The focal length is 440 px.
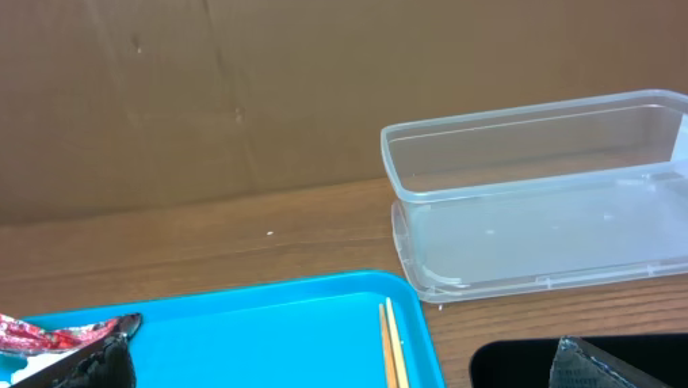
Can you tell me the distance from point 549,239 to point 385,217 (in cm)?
20.8

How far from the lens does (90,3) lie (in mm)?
529

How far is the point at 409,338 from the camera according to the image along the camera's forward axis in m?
0.342

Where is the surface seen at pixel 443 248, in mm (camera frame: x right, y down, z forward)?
(81, 45, 360)

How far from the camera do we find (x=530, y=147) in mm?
492

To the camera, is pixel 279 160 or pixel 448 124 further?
pixel 279 160

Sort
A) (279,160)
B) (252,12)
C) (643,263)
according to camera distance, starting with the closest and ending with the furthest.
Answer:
(643,263)
(252,12)
(279,160)

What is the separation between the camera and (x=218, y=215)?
23.59 inches

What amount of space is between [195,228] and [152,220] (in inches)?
3.42

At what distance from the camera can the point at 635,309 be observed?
338 millimetres

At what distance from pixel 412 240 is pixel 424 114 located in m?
0.281

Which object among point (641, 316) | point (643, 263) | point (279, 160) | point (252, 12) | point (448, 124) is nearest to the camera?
point (641, 316)

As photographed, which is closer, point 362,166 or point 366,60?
point 366,60

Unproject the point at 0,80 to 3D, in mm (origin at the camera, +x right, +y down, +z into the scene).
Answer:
(-456, -150, 575)

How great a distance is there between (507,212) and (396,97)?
288 millimetres

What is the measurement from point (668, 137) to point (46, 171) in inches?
31.54

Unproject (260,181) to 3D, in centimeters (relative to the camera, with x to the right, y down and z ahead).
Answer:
(-12.2, -1.9, 64.1)

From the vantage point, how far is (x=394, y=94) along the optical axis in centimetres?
58.3

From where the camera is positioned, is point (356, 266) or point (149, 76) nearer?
point (356, 266)

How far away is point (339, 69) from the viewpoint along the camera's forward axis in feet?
1.861

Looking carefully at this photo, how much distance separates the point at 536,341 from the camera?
0.268 metres

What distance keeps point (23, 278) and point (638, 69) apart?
81.1 cm

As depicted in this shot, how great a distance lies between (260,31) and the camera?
545 mm
